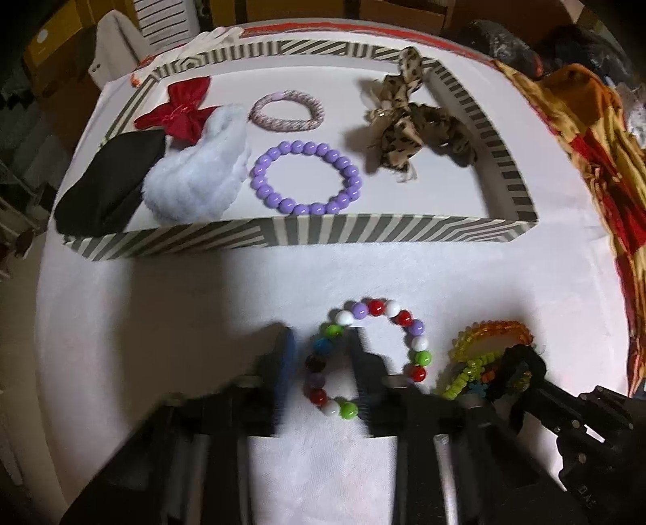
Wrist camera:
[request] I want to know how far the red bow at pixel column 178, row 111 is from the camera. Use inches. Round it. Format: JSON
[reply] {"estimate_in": 6}
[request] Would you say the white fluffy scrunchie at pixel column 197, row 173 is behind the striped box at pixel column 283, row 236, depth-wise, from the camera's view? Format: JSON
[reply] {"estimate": false}
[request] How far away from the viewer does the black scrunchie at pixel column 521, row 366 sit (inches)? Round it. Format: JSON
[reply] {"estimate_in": 5}
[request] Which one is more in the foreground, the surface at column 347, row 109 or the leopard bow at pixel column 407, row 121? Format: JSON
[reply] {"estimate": "leopard bow at pixel column 407, row 121"}
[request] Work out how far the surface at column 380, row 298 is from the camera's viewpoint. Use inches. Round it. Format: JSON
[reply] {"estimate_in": 5}
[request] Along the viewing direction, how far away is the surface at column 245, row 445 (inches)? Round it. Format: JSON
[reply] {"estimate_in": 2}
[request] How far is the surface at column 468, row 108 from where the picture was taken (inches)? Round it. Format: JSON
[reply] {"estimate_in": 7}
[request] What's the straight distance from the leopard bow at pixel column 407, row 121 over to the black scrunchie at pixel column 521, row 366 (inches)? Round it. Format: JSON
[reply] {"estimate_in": 7}
